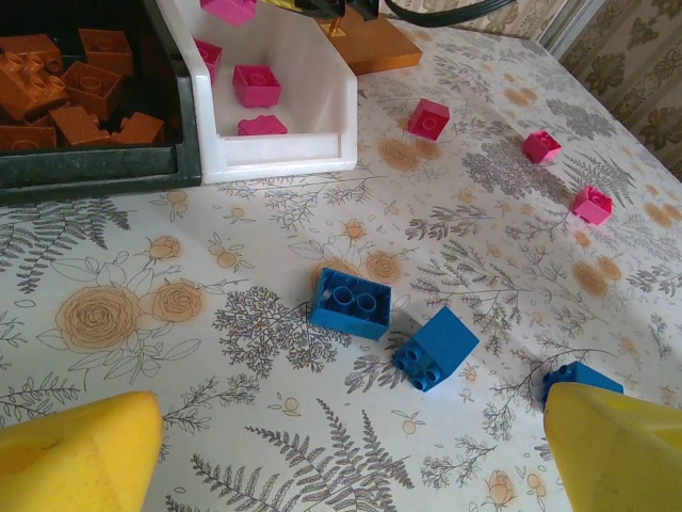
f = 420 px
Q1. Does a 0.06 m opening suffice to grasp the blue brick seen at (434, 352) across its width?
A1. Yes

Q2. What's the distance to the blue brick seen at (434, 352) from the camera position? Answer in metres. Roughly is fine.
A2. 0.25

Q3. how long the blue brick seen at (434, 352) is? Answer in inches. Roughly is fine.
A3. 2

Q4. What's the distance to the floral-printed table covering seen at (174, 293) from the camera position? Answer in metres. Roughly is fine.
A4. 0.25

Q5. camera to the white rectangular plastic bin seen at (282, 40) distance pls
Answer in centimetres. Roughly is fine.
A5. 37

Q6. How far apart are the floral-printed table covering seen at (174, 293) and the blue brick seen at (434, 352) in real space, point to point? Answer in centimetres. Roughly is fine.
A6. 16

